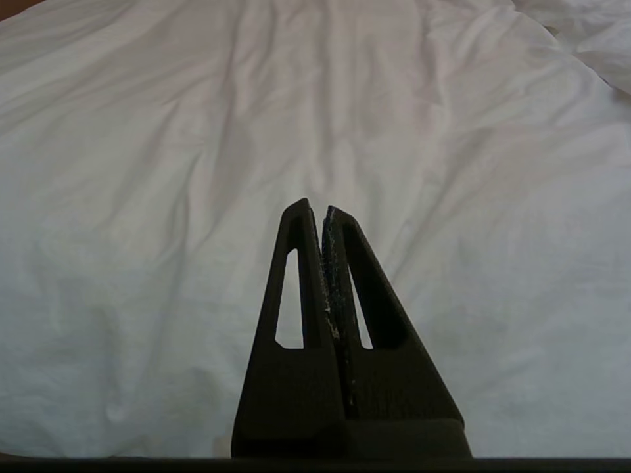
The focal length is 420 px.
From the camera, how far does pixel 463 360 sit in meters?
0.366

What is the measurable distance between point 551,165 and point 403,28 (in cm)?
57.1

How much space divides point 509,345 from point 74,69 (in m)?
0.717

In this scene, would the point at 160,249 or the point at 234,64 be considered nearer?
the point at 160,249

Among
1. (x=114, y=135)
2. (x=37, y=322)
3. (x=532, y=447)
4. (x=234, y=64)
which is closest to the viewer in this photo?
(x=532, y=447)

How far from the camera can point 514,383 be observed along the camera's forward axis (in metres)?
0.360

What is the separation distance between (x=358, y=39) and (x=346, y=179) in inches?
19.52

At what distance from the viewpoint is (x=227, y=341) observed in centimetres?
36.6

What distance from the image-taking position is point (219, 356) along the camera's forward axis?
1.198 ft

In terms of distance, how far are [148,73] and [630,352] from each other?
69.9 centimetres

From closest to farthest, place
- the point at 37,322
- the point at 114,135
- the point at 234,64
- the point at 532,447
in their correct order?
the point at 532,447 → the point at 37,322 → the point at 114,135 → the point at 234,64

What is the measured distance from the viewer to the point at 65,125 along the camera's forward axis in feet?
1.676

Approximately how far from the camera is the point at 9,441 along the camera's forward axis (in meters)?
0.403

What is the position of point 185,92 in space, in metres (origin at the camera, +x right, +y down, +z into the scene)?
(-0.189, -0.209, 0.605)

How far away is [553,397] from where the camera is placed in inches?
14.02

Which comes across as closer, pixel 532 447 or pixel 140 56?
pixel 532 447

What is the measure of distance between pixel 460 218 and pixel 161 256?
0.287 meters

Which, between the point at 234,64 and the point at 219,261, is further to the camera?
the point at 234,64

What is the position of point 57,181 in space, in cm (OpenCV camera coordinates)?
(-28.4, -6.1, 44.9)

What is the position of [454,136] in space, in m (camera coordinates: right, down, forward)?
(0.173, -0.124, 0.540)

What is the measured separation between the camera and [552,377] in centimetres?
35.9

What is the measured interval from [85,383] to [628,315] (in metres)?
0.496

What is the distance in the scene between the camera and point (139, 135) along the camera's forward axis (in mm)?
514
